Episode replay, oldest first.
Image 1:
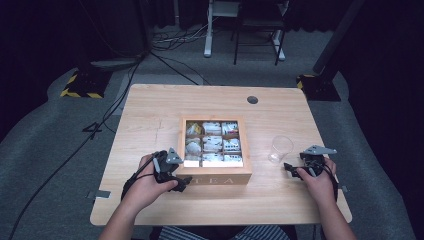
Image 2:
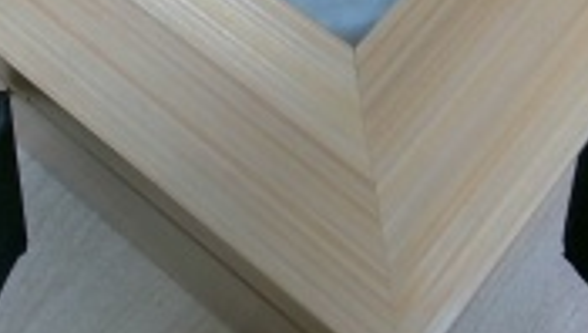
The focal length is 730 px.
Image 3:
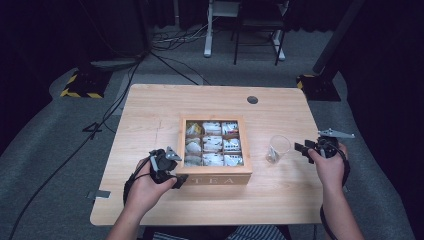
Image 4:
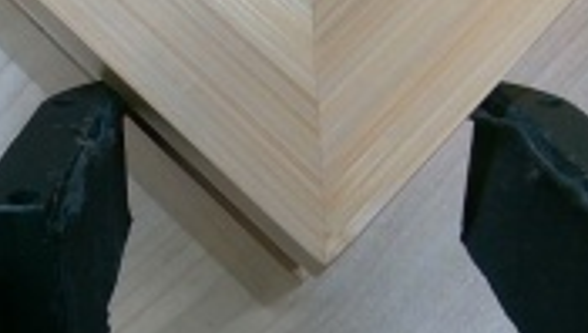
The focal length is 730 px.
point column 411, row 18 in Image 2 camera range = 3 in
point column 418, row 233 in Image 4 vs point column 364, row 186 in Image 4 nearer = Point column 364, row 186 in Image 4
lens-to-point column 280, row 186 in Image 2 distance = 3 in
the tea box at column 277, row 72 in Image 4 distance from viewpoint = 4 in
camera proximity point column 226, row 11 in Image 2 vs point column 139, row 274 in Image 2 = Point column 226, row 11 in Image 2
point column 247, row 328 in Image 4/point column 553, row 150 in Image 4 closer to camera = Point column 553, row 150 in Image 4
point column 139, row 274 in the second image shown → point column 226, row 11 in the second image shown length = 3 in
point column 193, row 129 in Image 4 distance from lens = 4 in
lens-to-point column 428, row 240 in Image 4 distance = 7 in
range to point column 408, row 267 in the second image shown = 3 in
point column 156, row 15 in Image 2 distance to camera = 3 in
